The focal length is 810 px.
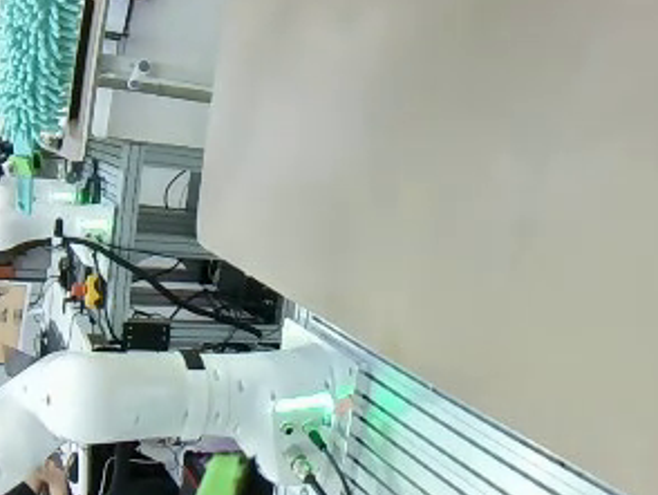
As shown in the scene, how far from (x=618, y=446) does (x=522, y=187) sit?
7.67 inches

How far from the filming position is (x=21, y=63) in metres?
0.834

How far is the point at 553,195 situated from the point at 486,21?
16.3 cm

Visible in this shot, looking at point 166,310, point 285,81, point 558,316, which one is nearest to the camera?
point 558,316

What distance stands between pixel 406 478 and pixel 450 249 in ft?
1.336

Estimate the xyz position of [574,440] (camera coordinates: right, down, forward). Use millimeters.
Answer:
(156, 126, 493)

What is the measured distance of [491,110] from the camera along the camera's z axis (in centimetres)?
58.9

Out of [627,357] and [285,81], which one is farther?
[285,81]

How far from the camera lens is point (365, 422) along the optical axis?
102.1cm

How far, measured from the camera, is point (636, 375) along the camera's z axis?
1.469 feet

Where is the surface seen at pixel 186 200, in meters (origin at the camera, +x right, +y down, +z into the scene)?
(-0.561, -0.182, 3.130)

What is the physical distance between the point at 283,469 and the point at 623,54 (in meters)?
0.773

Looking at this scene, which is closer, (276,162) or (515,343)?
(515,343)

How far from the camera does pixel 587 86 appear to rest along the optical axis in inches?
19.55

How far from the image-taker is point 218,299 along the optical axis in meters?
2.768

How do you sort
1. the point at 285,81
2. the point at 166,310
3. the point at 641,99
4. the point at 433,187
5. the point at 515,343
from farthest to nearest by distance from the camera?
the point at 166,310
the point at 285,81
the point at 433,187
the point at 515,343
the point at 641,99

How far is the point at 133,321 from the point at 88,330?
0.552 feet

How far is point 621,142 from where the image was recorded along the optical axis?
468 mm

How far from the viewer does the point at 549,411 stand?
514 mm

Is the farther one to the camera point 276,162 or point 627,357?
point 276,162

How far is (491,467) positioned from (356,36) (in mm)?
459

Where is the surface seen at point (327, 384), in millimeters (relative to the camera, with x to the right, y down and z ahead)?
(-4, 184, 1075)

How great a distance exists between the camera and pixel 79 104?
231.8 centimetres
